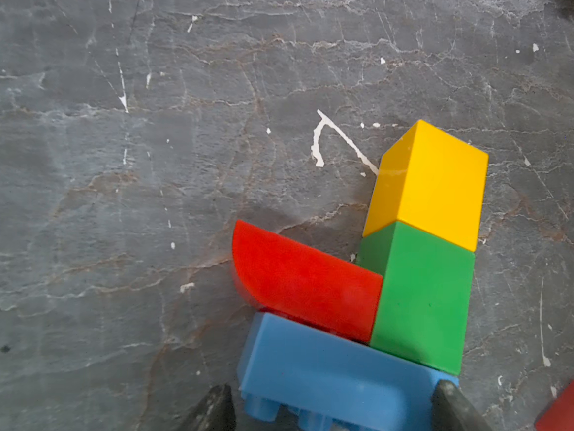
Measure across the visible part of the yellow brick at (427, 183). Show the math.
Real span ≈ 3.7 cm
Edges: (421, 229), (435, 127)
Apparent span = √((435 − 421)² + (229 − 127)²) = 103 px
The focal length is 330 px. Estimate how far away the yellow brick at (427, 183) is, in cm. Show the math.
Depth = focal length × real span ÷ apparent span = 330 × 3.7 ÷ 103 = 11.9 cm
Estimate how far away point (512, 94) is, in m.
0.188
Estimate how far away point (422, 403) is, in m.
0.098
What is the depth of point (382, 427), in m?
0.093
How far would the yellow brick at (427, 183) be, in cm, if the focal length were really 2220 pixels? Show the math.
Depth = focal length × real span ÷ apparent span = 2220 × 3.7 ÷ 103 = 79.7 cm
